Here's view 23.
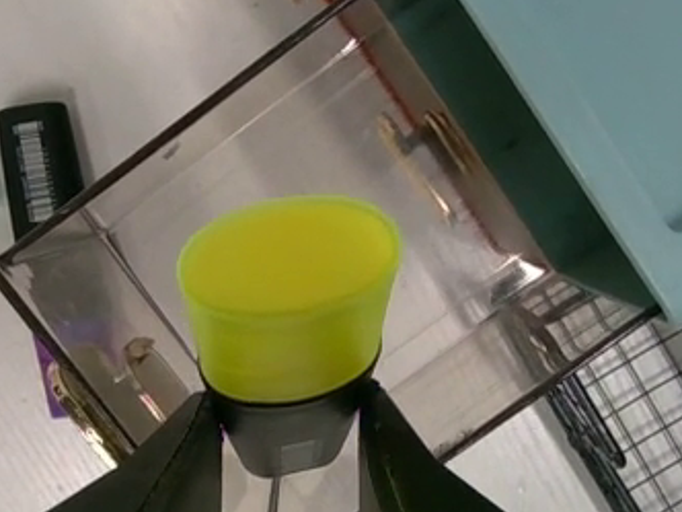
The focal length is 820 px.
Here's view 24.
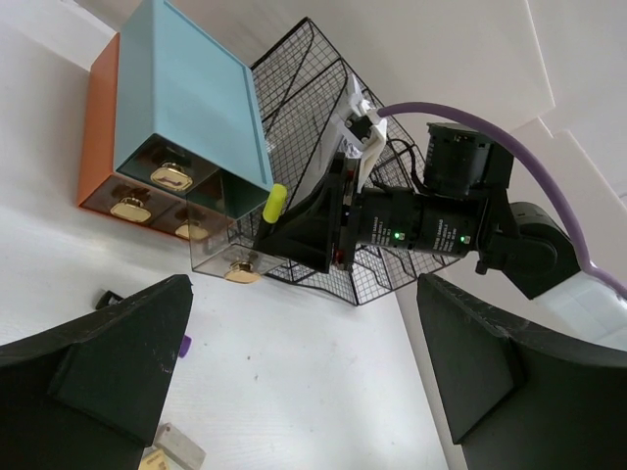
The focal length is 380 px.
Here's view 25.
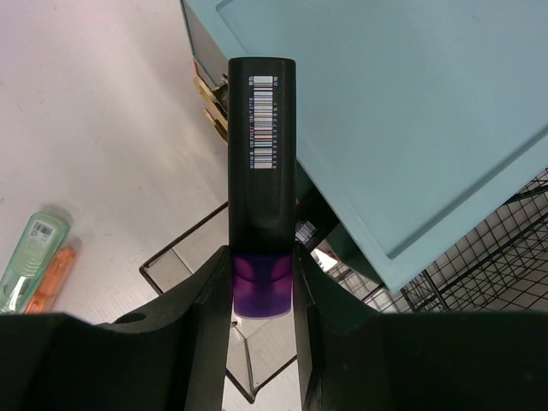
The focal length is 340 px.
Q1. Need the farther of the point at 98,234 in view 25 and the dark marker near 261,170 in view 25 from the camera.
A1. point at 98,234 in view 25

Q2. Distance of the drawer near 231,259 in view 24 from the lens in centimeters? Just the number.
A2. 39.7

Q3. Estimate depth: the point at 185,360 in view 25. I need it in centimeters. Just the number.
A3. 6.3

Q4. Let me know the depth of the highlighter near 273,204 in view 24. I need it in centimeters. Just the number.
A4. 37.0

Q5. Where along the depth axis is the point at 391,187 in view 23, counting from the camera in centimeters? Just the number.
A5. 28.1

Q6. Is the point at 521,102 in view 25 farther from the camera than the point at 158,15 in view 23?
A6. No.

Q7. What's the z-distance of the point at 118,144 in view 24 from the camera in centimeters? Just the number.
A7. 37.8

